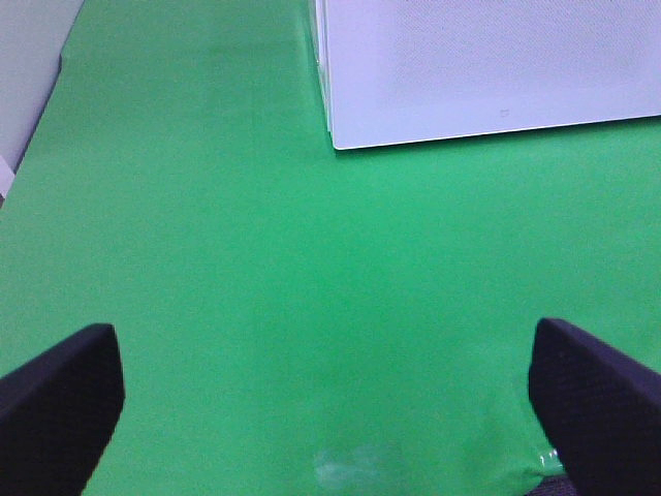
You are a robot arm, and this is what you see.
As for pixel (59, 314) and pixel (133, 218), the farther away is pixel (133, 218).
As for pixel (515, 251) and pixel (46, 476), the farther away is pixel (515, 251).
As for pixel (188, 142) and pixel (289, 420), the farther away is pixel (188, 142).
Pixel (320, 423) has a depth from the camera of 368 millimetres.
Pixel (320, 423) lies at a distance from pixel (188, 142) of about 362 millimetres.
